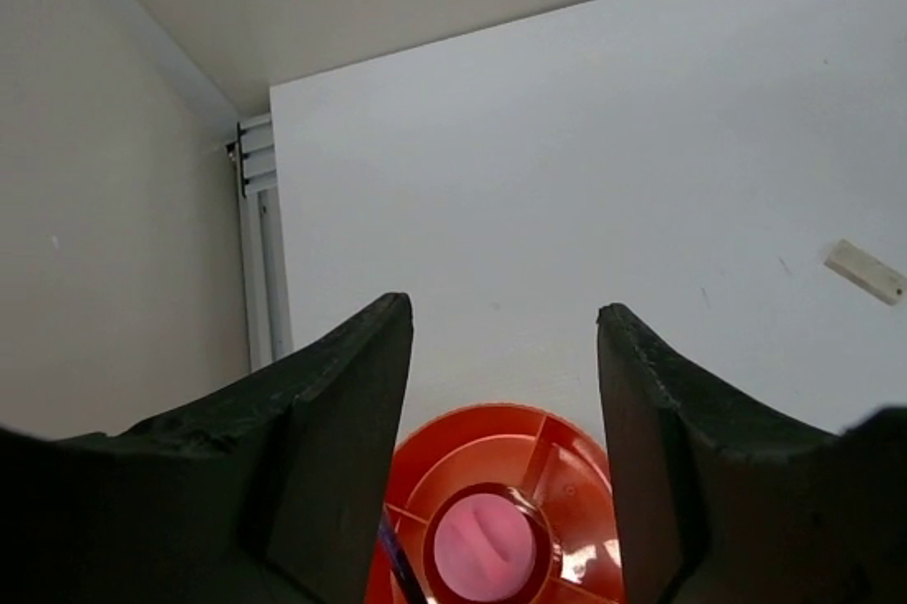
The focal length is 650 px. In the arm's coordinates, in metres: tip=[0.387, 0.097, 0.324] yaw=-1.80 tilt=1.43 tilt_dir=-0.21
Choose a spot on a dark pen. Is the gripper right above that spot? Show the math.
Dark pen: at (399, 571)
Going straight down, the gripper lands at: (569, 504)
Gap right in the picture ≈ -0.086 m
Gap up in the picture ≈ -0.040 m
Picture right, in the arm's axes = (cos(yaw), sin(yaw)) = (cos(-1.80), sin(-1.80)) = (-0.227, -0.974)
Picture up, in the arm's axes = (-sin(yaw), cos(yaw)) = (0.974, -0.227)
Move = gap right × picture right + gap up × picture up = -0.086 × (-0.227, -0.974) + (-0.040) × (0.974, -0.227) = (-0.019, 0.093) m
New position = tip + move = (0.387, 0.097) + (-0.019, 0.093) = (0.368, 0.190) m
Length of the move = √((-0.019)² + 0.093²) = 0.095 m
Lined up (within 0.02 m)? 0.095 ≥ 0.02, so no
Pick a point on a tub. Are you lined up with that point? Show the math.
Tub: at (573, 512)
Going straight down, the gripper lands at: (569, 504)
Gap right in the picture ≈ 0.002 m
Gap up in the picture ≈ -0.005 m
Picture right, in the arm's axes = (cos(yaw), sin(yaw)) = (cos(-1.80), sin(-1.80)) = (-0.227, -0.974)
Picture up, in the arm's axes = (-sin(yaw), cos(yaw)) = (0.974, -0.227)
Move = gap right × picture right + gap up × picture up = 0.002 × (-0.227, -0.974) + (-0.005) × (0.974, -0.227) = (-0.005, -0.001) m
New position = tip + move = (0.387, 0.097) + (-0.005, -0.001) = (0.382, 0.096) m
Length of the move = √((-0.005)² + (-0.001)²) = 0.005 m
Lined up (within 0.02 m)? 0.005 < 0.02, so yes
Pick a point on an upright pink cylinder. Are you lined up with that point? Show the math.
Upright pink cylinder: at (486, 553)
Going straight down, the gripper lands at: (569, 504)
Gap right in the picture ≈ -0.027 m
Gap up in the picture ≈ -0.037 m
Picture right, in the arm's axes = (cos(yaw), sin(yaw)) = (cos(-1.80), sin(-1.80)) = (-0.227, -0.974)
Picture up, in the arm's axes = (-sin(yaw), cos(yaw)) = (0.974, -0.227)
Move = gap right × picture right + gap up × picture up = -0.027 × (-0.227, -0.974) + (-0.037) × (0.974, -0.227) = (-0.030, 0.035) m
New position = tip + move = (0.387, 0.097) + (-0.030, 0.035) = (0.357, 0.132) m
Length of the move = √((-0.030)² + 0.035²) = 0.046 m
Lined up (within 0.02 m)? 0.046 ≥ 0.02, so no
